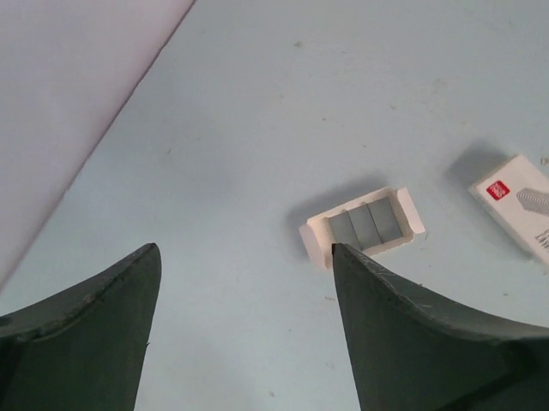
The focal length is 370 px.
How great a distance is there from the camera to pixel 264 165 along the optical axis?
0.25 metres

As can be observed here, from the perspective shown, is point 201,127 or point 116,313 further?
point 201,127

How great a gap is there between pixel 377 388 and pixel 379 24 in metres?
0.22

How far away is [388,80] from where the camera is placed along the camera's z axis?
0.24 metres

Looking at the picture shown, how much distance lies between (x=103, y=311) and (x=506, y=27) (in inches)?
10.07

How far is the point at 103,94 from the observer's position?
0.861ft

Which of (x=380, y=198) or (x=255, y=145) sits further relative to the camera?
(x=255, y=145)

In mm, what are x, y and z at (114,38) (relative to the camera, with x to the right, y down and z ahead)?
(-107, -112, 239)

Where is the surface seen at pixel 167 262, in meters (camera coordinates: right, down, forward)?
(-0.079, 0.042, 0.267)

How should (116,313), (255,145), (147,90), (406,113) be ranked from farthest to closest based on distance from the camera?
(147,90)
(255,145)
(406,113)
(116,313)

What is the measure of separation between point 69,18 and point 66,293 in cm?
18.6

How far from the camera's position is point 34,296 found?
0.969ft

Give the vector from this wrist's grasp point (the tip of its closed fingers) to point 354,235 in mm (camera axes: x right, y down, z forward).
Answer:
(62, 1, 88)

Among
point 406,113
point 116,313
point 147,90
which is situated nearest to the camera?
point 116,313

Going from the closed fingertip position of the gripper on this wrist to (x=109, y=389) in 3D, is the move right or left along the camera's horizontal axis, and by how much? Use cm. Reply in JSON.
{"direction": "left", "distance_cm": 3.1}

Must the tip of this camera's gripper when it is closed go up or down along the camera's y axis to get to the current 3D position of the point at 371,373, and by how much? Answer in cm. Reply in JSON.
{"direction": "down", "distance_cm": 3.0}

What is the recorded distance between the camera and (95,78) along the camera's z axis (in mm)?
246

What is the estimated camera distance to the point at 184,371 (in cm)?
26.1

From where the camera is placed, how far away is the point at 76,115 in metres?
0.25

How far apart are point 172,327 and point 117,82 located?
186mm

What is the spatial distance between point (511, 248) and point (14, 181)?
0.32m

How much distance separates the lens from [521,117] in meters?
0.22

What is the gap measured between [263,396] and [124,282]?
0.18 meters

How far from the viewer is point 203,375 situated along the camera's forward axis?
258mm

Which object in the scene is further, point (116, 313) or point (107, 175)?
point (107, 175)

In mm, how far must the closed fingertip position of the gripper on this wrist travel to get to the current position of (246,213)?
107

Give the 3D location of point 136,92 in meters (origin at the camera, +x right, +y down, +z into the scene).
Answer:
(-0.107, -0.088, 0.279)
